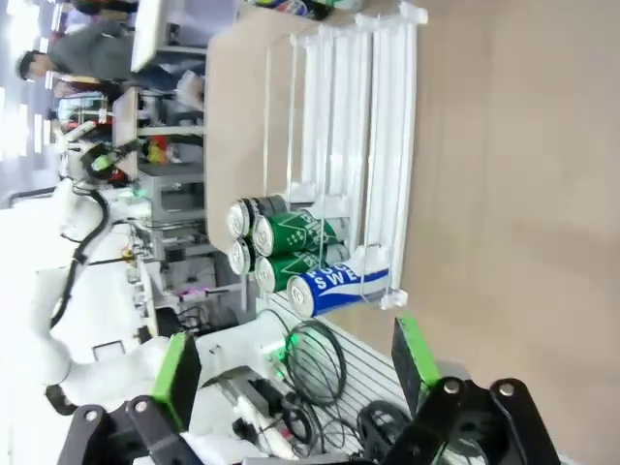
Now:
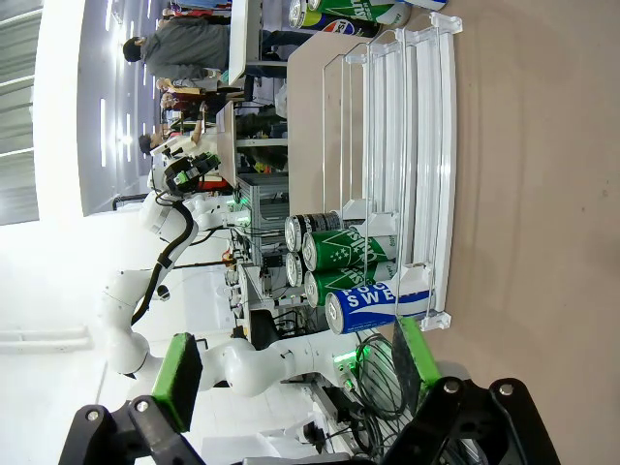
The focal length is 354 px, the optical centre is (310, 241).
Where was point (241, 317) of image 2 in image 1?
[146, 316]
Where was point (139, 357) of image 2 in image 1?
[63, 365]
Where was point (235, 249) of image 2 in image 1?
[135, 244]
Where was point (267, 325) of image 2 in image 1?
[173, 323]
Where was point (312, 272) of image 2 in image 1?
[266, 257]
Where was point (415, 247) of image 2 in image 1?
[367, 228]
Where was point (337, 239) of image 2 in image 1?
[292, 222]
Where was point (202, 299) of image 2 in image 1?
[105, 299]
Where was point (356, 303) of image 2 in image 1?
[323, 285]
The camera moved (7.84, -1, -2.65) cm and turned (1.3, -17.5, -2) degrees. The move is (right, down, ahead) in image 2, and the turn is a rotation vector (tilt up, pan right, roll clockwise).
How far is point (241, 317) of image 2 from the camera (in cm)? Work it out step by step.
Same point in image 1: (146, 316)
Lens distortion: too large to triangulate
Depth ≈ 276.7 cm
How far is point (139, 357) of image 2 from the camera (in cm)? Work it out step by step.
Same point in image 1: (63, 365)
Lens distortion: too large to triangulate
Depth ≈ 81.7 cm
